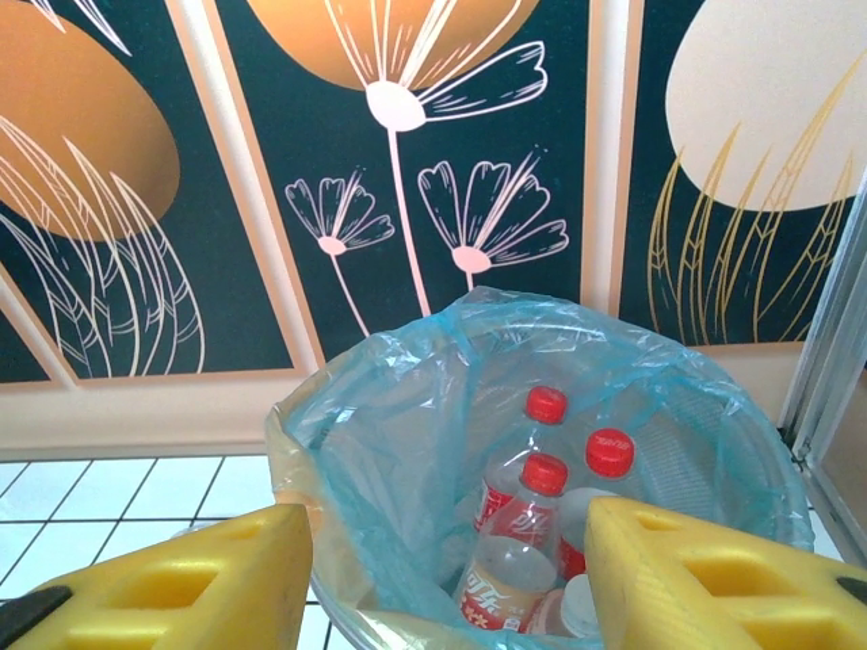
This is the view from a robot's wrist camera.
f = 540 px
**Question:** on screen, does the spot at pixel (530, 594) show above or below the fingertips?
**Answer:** Below.

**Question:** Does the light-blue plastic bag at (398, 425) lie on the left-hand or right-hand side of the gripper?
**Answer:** Left.

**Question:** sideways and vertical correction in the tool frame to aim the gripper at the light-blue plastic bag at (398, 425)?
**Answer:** Left: 3 centimeters and down: 15 centimeters.

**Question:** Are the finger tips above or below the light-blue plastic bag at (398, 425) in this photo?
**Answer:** Below.

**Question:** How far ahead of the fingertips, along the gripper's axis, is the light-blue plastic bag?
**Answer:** 23 centimeters.

